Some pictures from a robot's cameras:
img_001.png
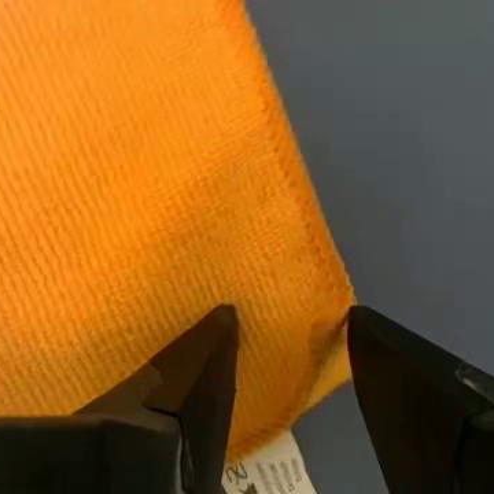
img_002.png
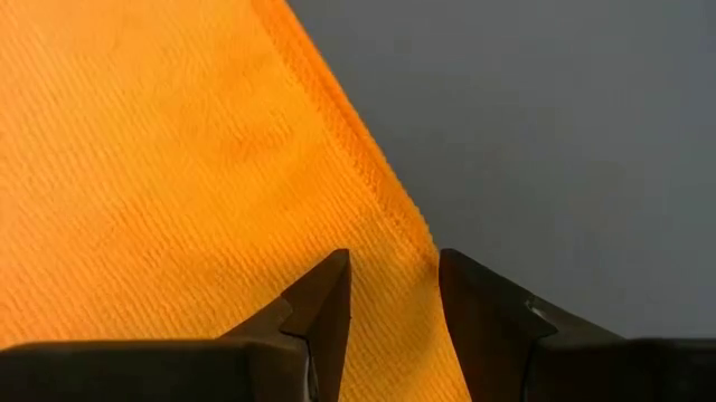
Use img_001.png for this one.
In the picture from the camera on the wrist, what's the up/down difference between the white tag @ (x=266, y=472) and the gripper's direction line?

41 mm down

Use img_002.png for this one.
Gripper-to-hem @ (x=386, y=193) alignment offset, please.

2 mm to the left, 18 mm up

